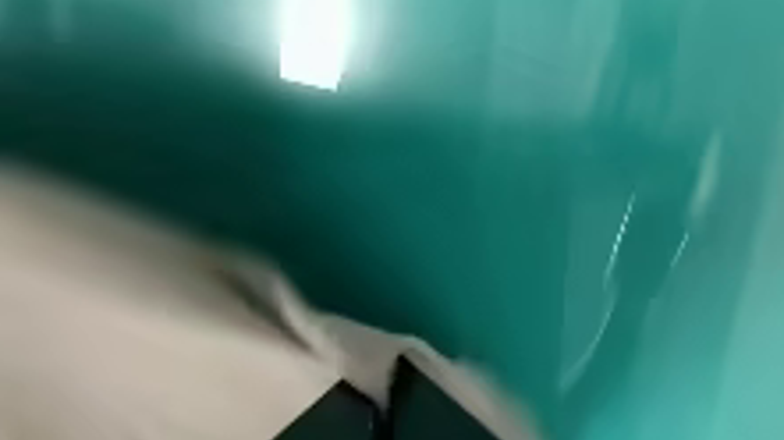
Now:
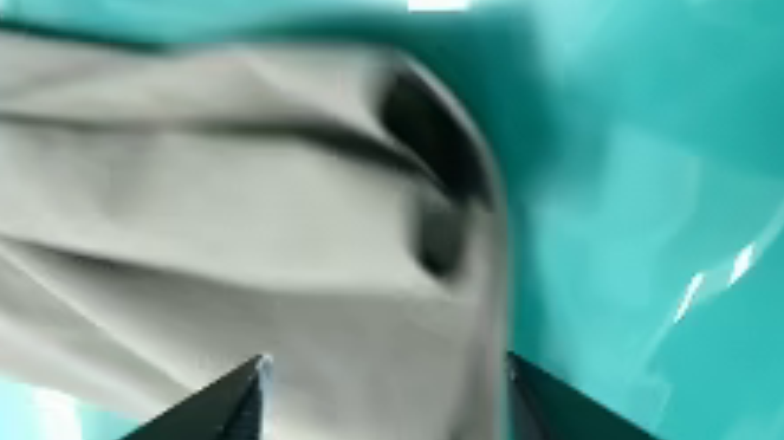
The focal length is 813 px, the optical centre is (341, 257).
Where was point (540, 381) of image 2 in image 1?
on the gripper
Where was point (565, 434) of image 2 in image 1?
on the gripper
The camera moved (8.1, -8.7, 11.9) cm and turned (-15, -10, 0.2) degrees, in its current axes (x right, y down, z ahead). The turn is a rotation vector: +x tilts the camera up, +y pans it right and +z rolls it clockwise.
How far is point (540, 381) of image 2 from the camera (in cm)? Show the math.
In image 1: it moves with the camera, so can't triangulate
Estimated depth: about 15.7 cm
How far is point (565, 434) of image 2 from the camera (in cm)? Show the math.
In image 1: it moves with the camera, so can't triangulate
Estimated depth: about 13.9 cm
